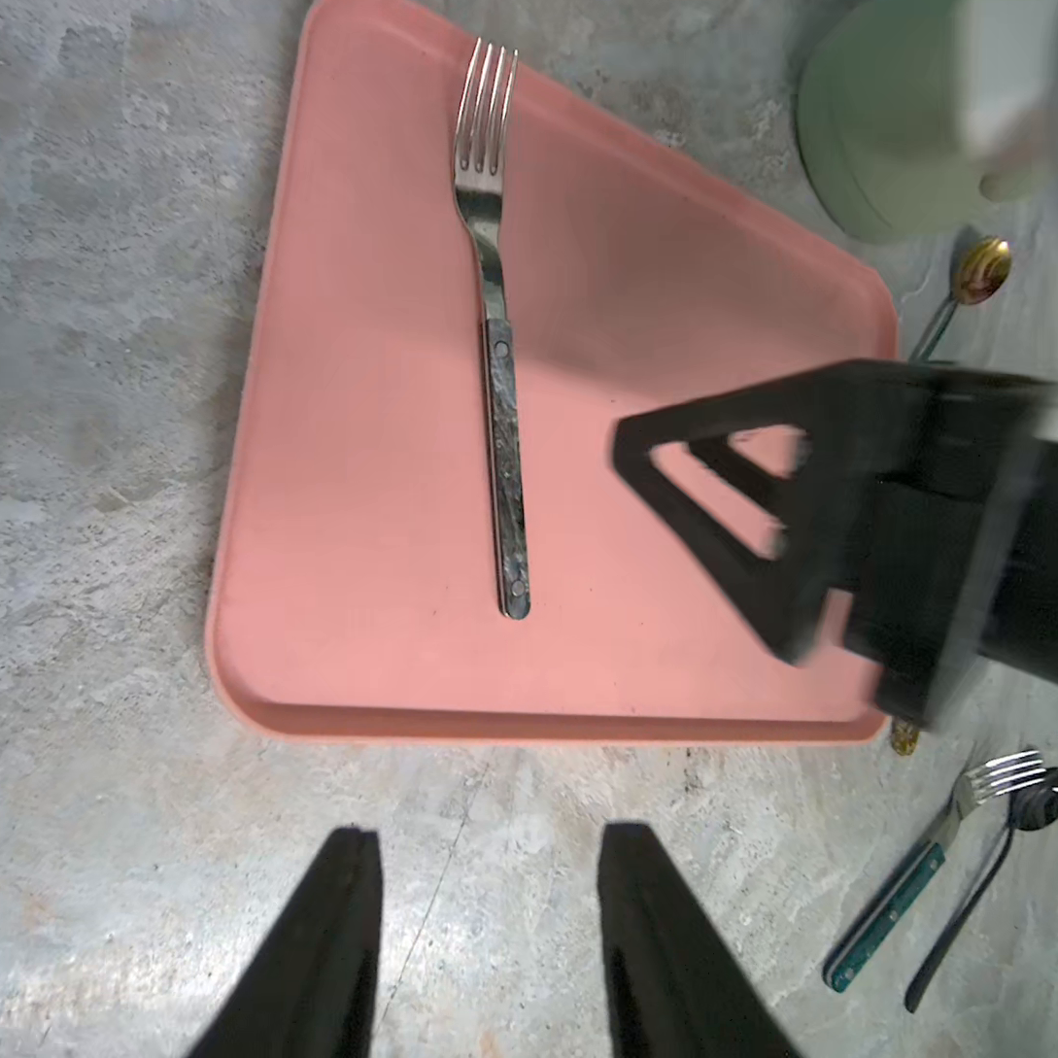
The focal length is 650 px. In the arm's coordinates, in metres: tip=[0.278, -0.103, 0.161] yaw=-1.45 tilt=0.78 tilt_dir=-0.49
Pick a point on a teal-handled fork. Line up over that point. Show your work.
Teal-handled fork: pixel (913, 886)
Spot straight below the gripper: (282, 696)
Error right in the image: about 0.361 m
Error up in the image: about -0.130 m
Image right, in the arm's axes = (cos(yaw), sin(yaw)) = (cos(-1.45), sin(-1.45)) = (0.121, -0.993)
Image up, in the arm's axes = (-sin(yaw), cos(yaw)) = (0.993, 0.121)
Move = error right * image right + error up * image up = 0.361 * (0.121, -0.993) + (-0.130) * (0.993, 0.121) = (-0.085, -0.374) m
New position = tip + move = (0.278, -0.103) + (-0.085, -0.374) = (0.193, -0.477) m
Length of the move = sqrt((-0.085)^2 + (-0.374)^2) = 0.384 m
Already lined up (within 0.02 m)? 0.384 >= 0.02, so no
